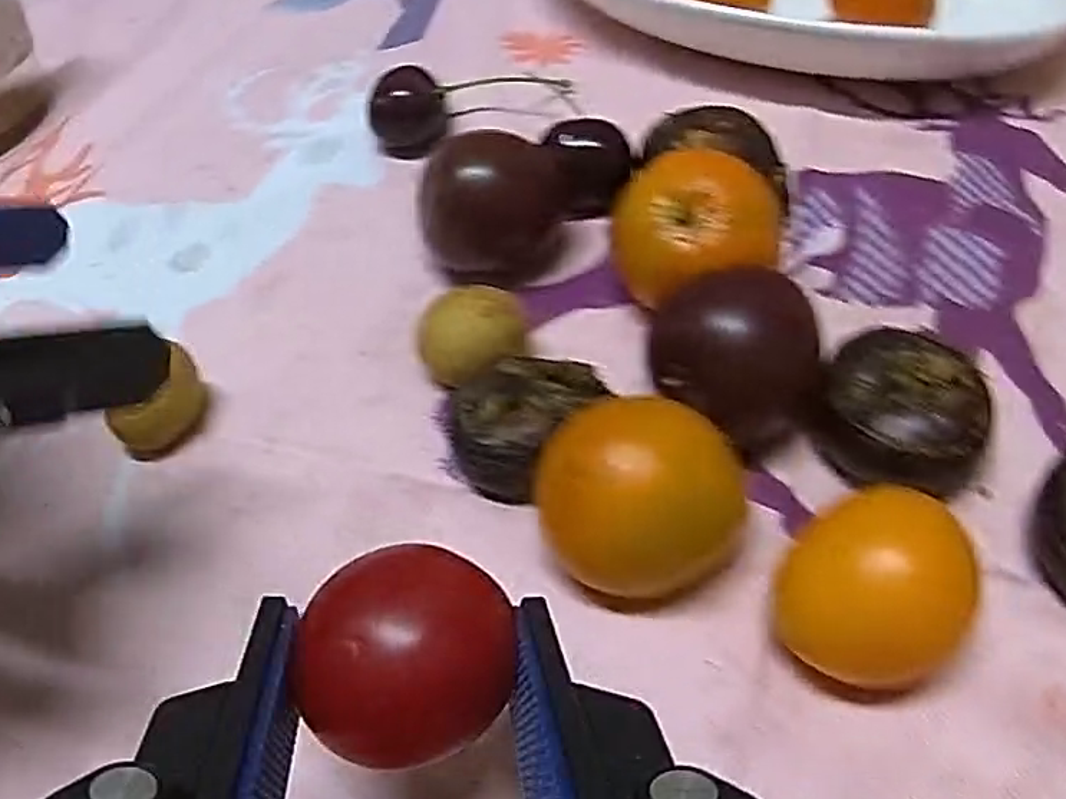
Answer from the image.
What's farther from the viewpoint: the red tomato or the yellow fruit seen at (468, 327)? Use a full sentence.
Of the pair the red tomato and the yellow fruit seen at (468, 327), the one farther out is the yellow fruit.
From the camera, how far is the orange seen at (643, 502)? Use a full sentence.
From the lens, the orange seen at (643, 502) is about 145 mm away.
Is the orange seen at (643, 502)'s width bigger than 60 mm? Yes or no?
no
